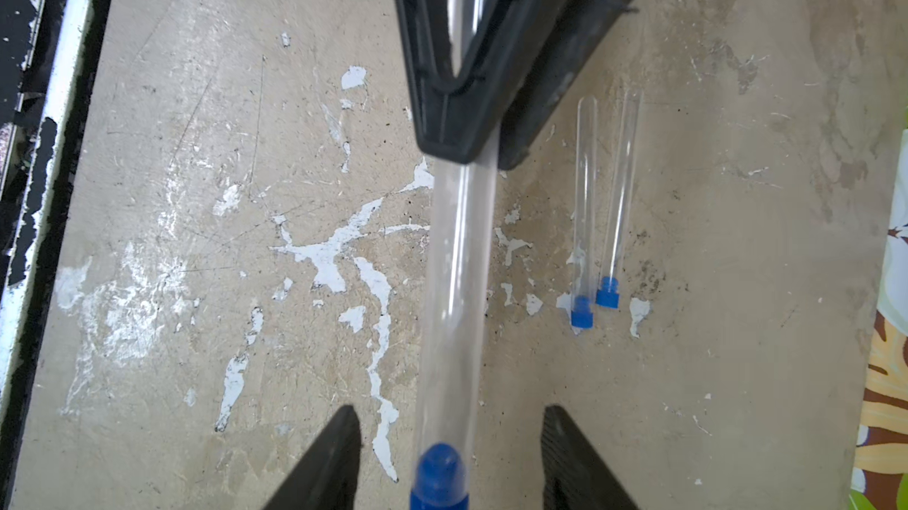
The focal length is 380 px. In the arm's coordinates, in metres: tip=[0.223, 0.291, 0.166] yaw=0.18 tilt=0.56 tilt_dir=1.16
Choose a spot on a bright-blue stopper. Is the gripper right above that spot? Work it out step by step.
Bright-blue stopper: at (438, 486)
Spot straight below the gripper: (452, 428)
Gap right in the picture ≈ -0.005 m
Gap up in the picture ≈ -0.010 m
Picture right, in the arm's axes = (cos(yaw), sin(yaw)) = (cos(0.18), sin(0.18)) = (0.984, 0.179)
Picture up, in the arm's axes = (-sin(yaw), cos(yaw)) = (-0.179, 0.984)
Move = gap right · picture right + gap up · picture up = -0.005 · (0.984, 0.179) + (-0.010) · (-0.179, 0.984) = (-0.003, -0.011) m
Goal = tip + move = (0.223, 0.291) + (-0.003, -0.011) = (0.220, 0.280) m
Distance to move = √((-0.003)² + (-0.011)²) = 0.011 m
Lined up (within 0.02 m)? 0.011 < 0.02, so yes
